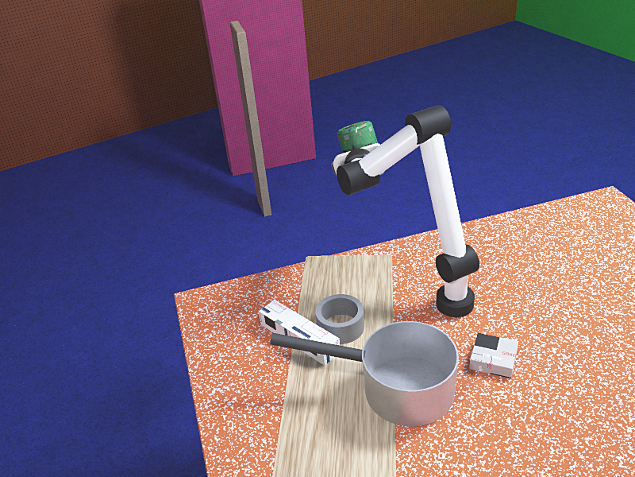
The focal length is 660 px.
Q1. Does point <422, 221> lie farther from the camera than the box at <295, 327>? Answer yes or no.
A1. Yes

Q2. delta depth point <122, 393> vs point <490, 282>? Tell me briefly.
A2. Something like 0.74 m.

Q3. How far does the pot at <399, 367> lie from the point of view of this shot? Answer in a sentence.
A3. I'd say 1.27 m.

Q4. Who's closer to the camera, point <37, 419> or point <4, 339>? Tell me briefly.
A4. Going with point <37, 419>.

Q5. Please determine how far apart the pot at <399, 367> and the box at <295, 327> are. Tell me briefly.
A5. Around 0.22 m.

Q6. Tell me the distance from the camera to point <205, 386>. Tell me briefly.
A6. Roughly 1.28 m.

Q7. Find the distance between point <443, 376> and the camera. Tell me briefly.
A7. Roughly 1.24 m.

